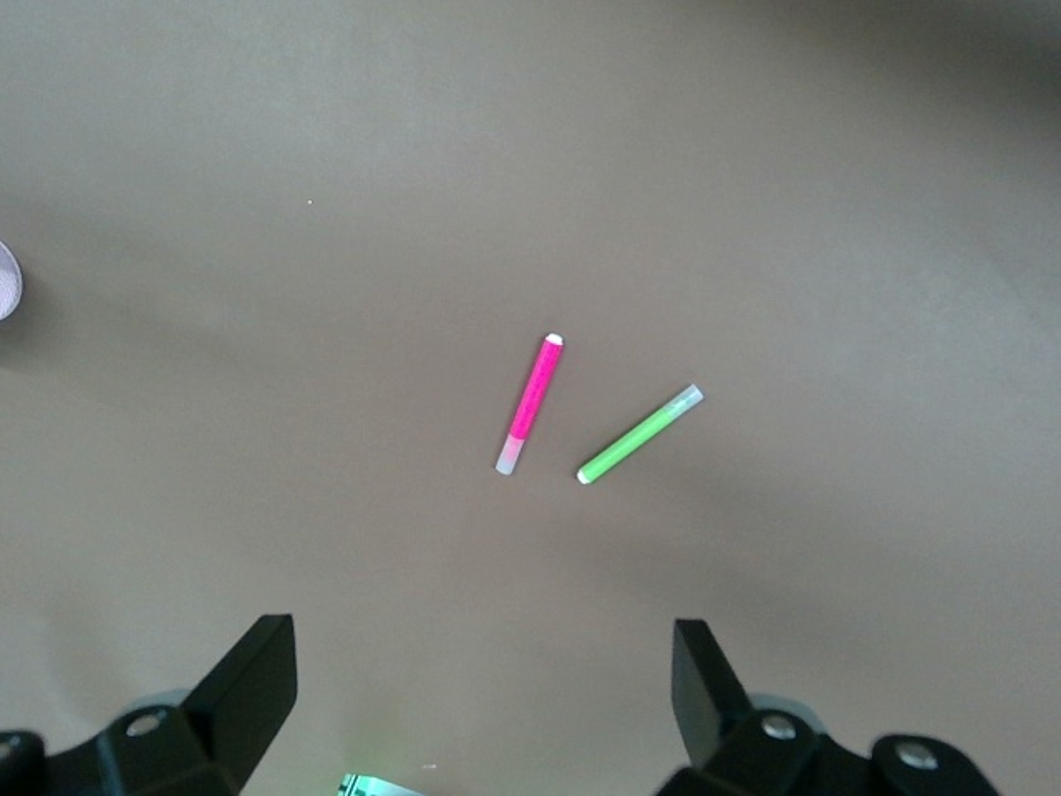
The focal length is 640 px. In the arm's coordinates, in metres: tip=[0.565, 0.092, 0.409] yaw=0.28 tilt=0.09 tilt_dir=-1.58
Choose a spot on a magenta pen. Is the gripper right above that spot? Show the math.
Magenta pen: pixel (531, 403)
Where the gripper would land: (530, 374)
Error right in the picture ≈ 0.001 m
Error up in the picture ≈ -0.026 m
Picture right, in the arm's axes = (cos(yaw), sin(yaw)) = (cos(0.28), sin(0.28)) = (0.961, 0.276)
Picture up, in the arm's axes = (-sin(yaw), cos(yaw)) = (-0.276, 0.961)
Move = error right · picture right + error up · picture up = 0.001 · (0.961, 0.276) + (-0.026) · (-0.276, 0.961) = (0.008, -0.025) m
Target = tip + move = (0.565, 0.092) + (0.008, -0.025) = (0.573, 0.067) m
Length of the move = √(0.008² + (-0.025)²) = 0.026 m
Lined up (within 0.02 m)? 0.026 ≥ 0.02, so no
